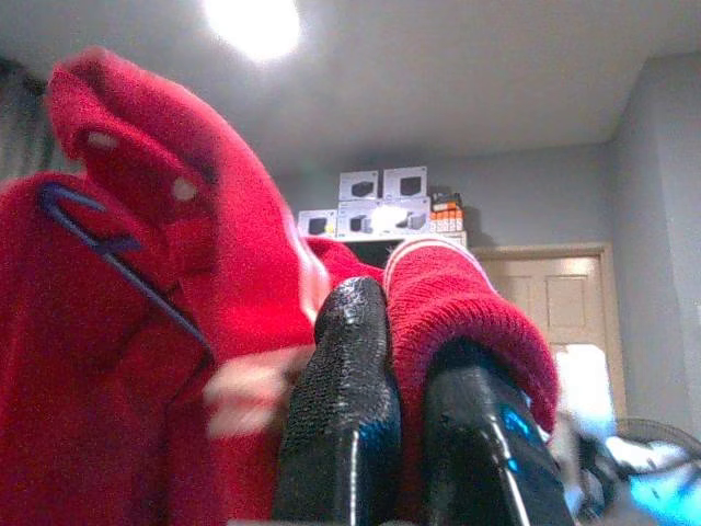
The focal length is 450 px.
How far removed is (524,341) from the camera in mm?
64

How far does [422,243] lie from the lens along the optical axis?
95 millimetres

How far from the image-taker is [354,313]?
7.2cm

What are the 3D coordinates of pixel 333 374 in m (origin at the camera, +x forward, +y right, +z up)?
(0.061, -0.003, -0.015)

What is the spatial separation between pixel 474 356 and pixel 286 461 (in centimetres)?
2.9

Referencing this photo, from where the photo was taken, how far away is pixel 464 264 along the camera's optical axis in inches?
3.45

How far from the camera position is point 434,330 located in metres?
0.061

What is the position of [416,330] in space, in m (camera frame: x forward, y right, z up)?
(0.062, 0.009, -0.009)

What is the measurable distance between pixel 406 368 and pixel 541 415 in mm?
23

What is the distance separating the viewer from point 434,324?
0.061m

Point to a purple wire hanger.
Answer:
(111, 250)

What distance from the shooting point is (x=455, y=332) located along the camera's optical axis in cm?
6.2

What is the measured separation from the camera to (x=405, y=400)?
0.209 feet

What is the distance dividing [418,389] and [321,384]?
1.4 cm

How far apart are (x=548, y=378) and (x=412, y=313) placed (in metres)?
0.023
